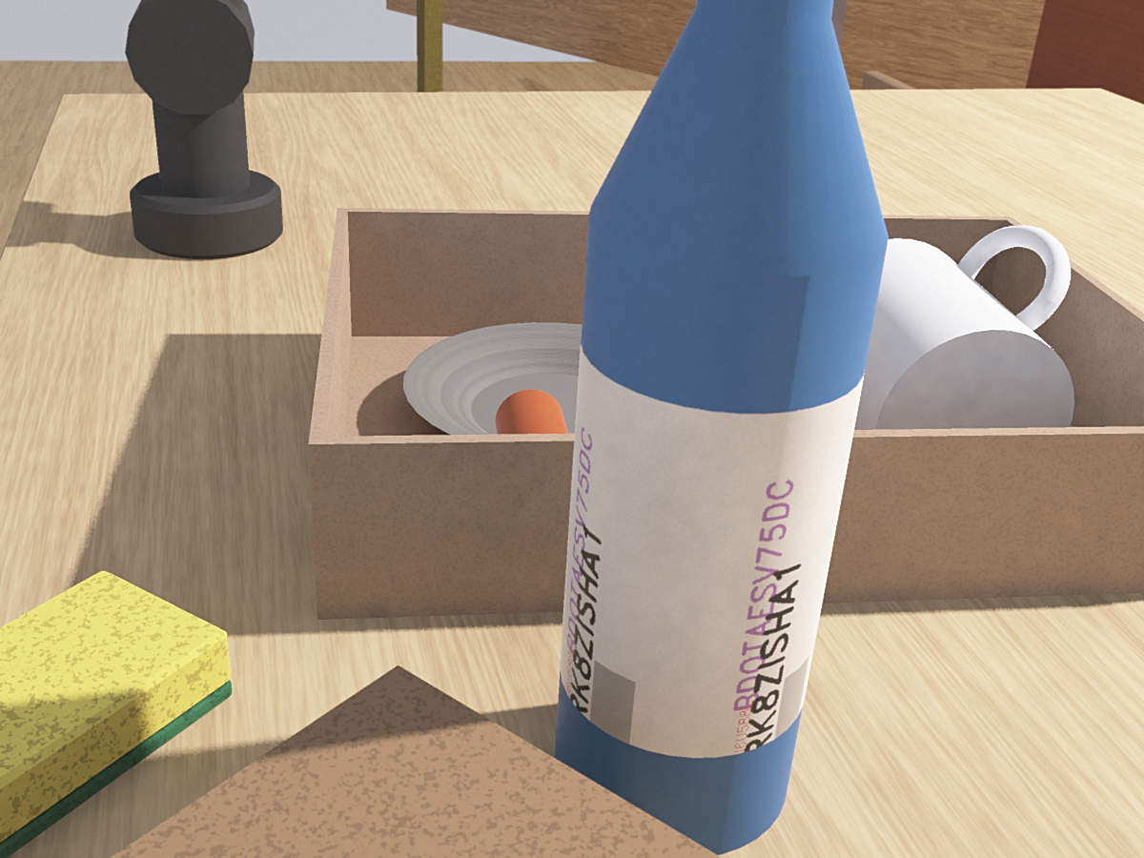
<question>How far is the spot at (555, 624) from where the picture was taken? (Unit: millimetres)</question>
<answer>About 467 mm.</answer>
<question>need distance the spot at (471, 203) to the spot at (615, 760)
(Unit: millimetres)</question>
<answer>About 620 mm.</answer>
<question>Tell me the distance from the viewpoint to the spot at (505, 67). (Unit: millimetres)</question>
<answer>About 4782 mm.</answer>
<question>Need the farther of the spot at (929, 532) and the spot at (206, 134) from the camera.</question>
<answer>The spot at (206, 134).</answer>
